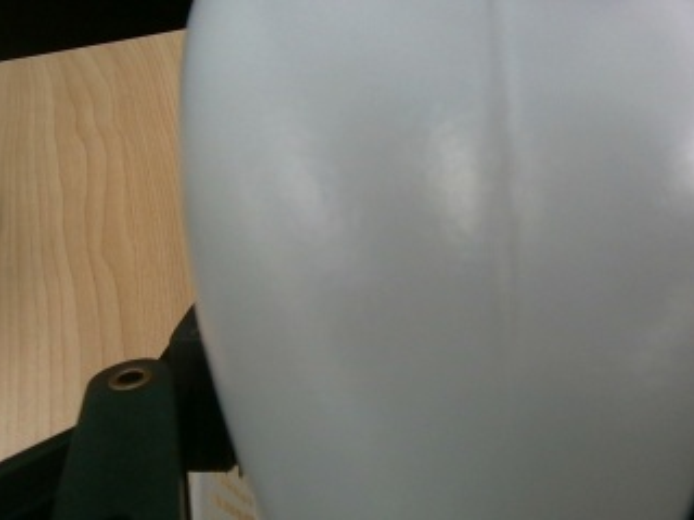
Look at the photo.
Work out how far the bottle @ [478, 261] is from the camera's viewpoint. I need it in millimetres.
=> 53
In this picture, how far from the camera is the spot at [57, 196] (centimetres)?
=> 31.5
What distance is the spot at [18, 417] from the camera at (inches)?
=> 8.9
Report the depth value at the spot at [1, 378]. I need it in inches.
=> 9.4
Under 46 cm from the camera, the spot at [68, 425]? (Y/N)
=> Y.
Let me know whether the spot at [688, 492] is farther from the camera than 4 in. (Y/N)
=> N.
